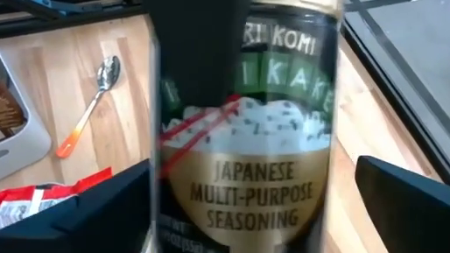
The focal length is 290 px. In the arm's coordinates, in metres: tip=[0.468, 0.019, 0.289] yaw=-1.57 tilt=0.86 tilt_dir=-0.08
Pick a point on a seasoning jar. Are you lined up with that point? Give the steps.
Seasoning jar: at (257, 144)
Where the gripper would land if it went straight down: (266, 172)
Offset right in the picture ~ -0.010 m
Offset up in the picture ~ -0.008 m (as if seen from straight overhead; perspective puts the point's pixel above the landing spot)
Picture right, in the arm's axes = (cos(yaw), sin(yaw)) = (cos(-1.57), sin(-1.57)) = (0.001, -1.000)
Picture up, in the arm's axes = (-sin(yaw), cos(yaw)) = (1.000, 0.001)
Move = offset right * picture right + offset up * picture up = -0.010 * (0.001, -1.000) + (-0.008) * (1.000, 0.001) = (-0.008, 0.010) m
Goal = tip + move = (0.468, 0.019) + (-0.008, 0.010) = (0.460, 0.029) m
Distance to move = sqrt((-0.008)**2 + 0.010**2) = 0.013 m
Lined up (within 0.02 m)? 0.013 < 0.02, so yes
